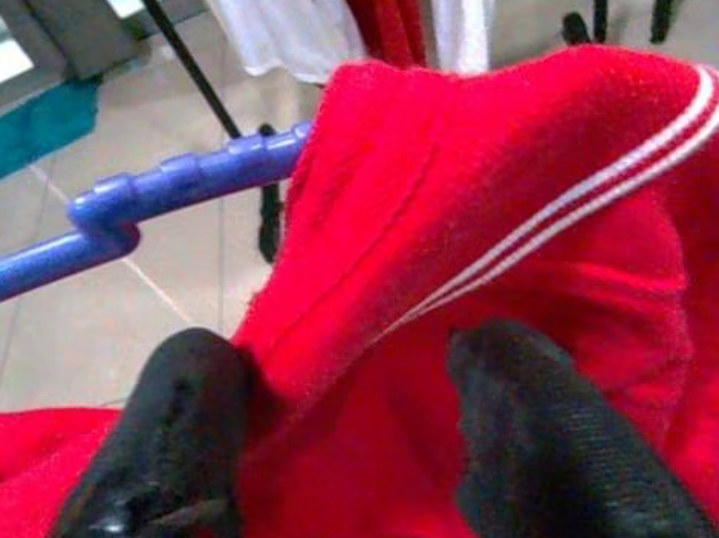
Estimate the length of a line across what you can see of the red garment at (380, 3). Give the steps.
Physical size ≈ 9.2 cm
Opposite edges: (351, 7), (417, 0)
Size in the image = √((417 − 351)² + (7 − 0)²) = 66 px
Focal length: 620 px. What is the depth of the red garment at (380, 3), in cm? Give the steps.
Distance = focal length × physical size / size in the image = 620 × 9.2 / 66 = 86.4 cm
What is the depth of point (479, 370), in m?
0.08
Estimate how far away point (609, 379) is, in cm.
11.3
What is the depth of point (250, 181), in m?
0.14
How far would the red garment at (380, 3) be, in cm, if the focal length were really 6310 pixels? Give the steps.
Distance = focal length × physical size / size in the image = 6310 × 9.2 / 66 = 879.6 cm
